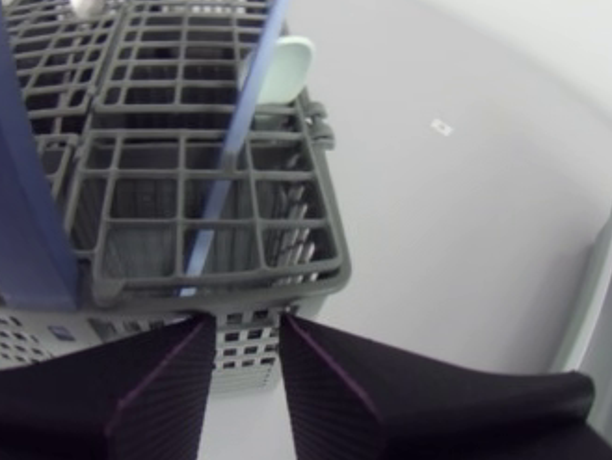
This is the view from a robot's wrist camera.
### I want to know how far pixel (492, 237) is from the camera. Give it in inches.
About 11.2 inches

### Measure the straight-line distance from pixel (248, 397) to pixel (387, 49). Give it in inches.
About 14.8 inches

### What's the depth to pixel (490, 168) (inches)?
About 13.0 inches

